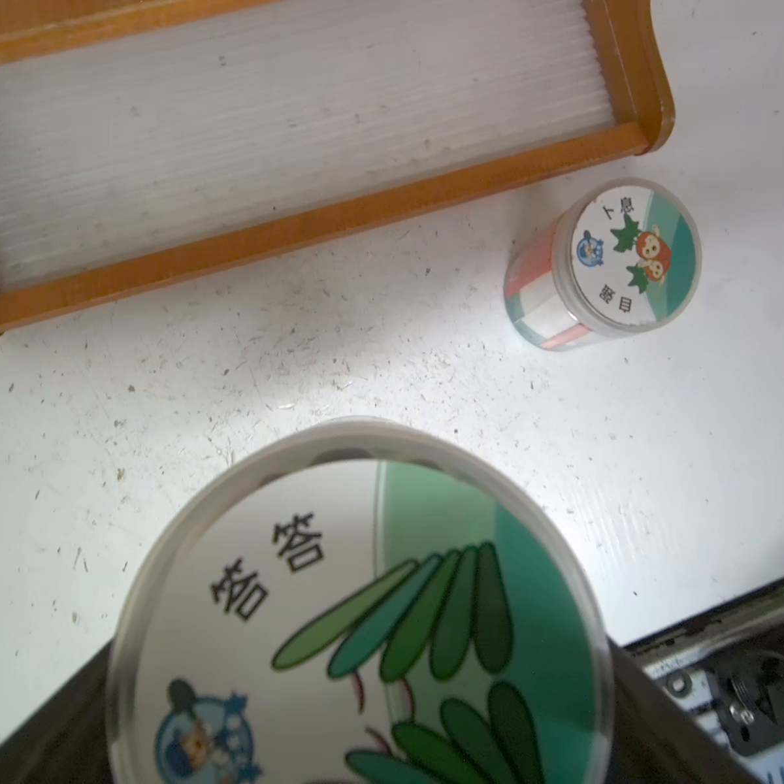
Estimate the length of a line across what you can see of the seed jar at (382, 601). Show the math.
Actual span ≈ 7.5 cm
Edges: (127, 601), (594, 601)
Span in the image = 594 - 127 = 467 px
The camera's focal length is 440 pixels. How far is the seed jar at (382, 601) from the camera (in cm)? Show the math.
Distance = focal length × actual span / span in the image = 440 × 7.5 / 467 = 7.1 cm
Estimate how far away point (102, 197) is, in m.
0.305
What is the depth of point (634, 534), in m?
0.331
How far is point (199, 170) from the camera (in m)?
0.311
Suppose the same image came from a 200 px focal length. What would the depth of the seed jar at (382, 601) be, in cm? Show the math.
Distance = focal length × actual span / span in the image = 200 × 7.5 / 467 = 3.2 cm
